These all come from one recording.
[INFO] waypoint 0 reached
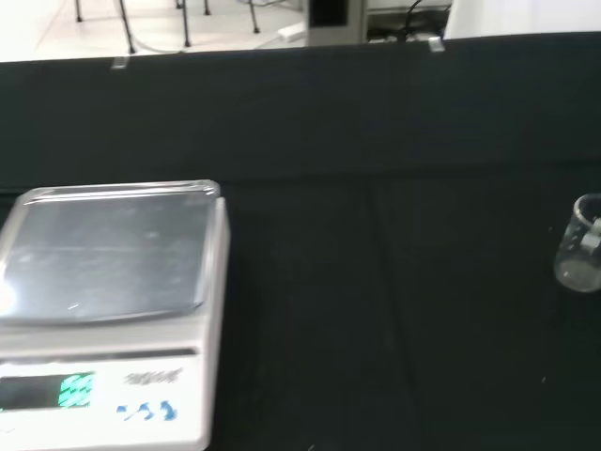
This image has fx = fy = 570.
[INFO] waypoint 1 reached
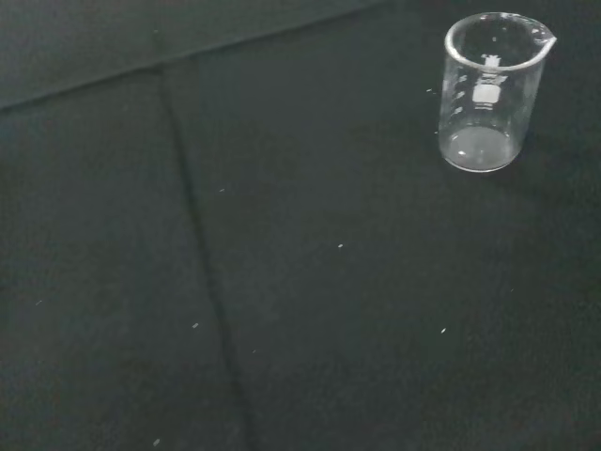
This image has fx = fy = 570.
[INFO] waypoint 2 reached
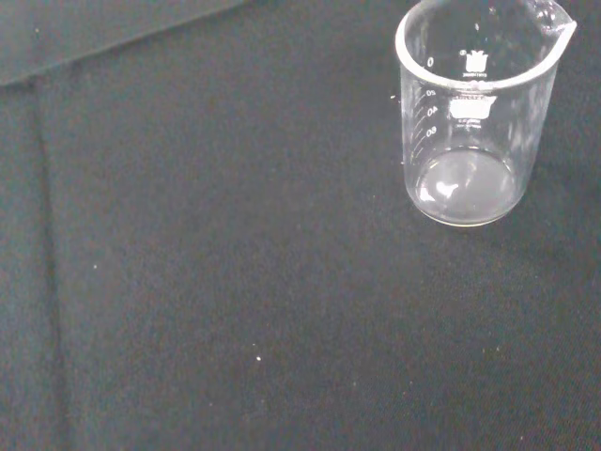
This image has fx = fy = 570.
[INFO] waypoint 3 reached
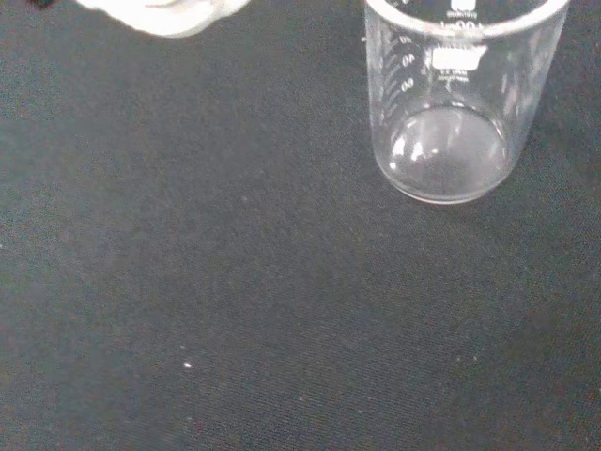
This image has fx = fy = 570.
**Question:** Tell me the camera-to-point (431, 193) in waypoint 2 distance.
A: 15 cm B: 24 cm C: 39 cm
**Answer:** B

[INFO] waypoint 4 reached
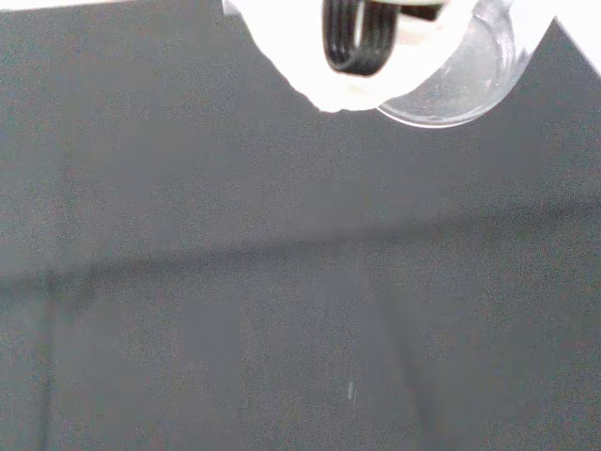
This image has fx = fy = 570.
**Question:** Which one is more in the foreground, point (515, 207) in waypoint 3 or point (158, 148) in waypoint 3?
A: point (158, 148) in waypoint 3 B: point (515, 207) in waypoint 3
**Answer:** B

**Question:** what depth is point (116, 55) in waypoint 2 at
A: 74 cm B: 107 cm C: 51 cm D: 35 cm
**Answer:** D

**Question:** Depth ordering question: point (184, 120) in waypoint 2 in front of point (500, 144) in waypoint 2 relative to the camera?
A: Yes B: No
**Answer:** B

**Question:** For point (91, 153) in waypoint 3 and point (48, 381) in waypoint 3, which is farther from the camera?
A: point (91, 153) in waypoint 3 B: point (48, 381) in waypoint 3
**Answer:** A

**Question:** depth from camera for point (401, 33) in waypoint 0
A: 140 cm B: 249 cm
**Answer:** B

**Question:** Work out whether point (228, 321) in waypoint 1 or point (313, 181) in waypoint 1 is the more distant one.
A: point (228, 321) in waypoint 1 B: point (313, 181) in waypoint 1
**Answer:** B

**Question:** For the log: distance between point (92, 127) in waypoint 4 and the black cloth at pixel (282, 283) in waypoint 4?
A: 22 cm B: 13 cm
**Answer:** A

